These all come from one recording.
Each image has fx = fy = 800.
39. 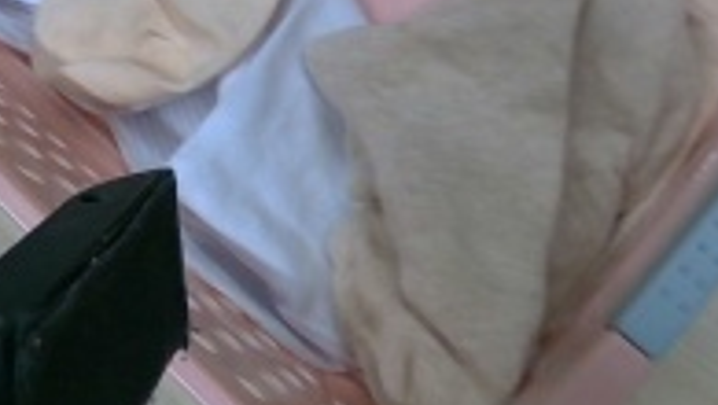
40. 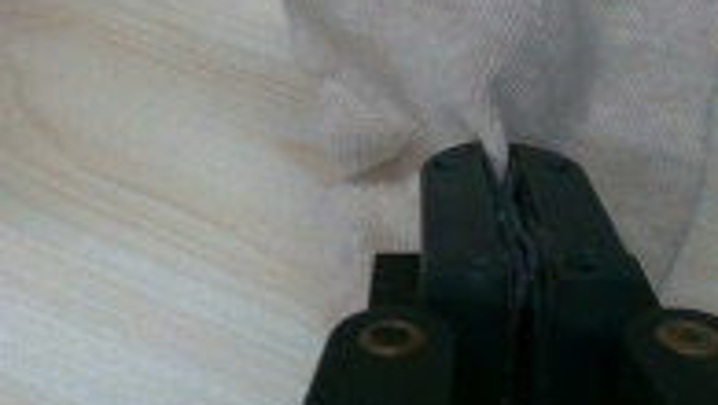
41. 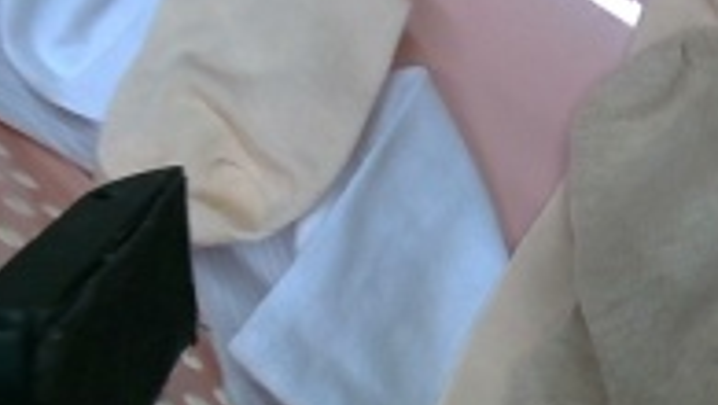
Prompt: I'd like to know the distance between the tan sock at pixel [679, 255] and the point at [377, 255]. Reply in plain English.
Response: That's roughly 75 millimetres.

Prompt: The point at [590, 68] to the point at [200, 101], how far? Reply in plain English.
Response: 111 millimetres

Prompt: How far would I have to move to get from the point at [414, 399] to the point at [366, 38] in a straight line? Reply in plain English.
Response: It's about 98 millimetres.

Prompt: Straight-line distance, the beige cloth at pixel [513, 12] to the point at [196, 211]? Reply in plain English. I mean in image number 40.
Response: It's about 91 millimetres.

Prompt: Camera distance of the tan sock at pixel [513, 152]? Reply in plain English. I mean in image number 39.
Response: Roughly 202 millimetres.

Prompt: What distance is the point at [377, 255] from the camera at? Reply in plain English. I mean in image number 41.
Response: It's 207 millimetres away.

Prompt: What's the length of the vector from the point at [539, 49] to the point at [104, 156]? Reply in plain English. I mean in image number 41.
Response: Estimated: 128 millimetres.

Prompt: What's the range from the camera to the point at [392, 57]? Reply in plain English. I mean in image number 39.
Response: Close to 214 millimetres.

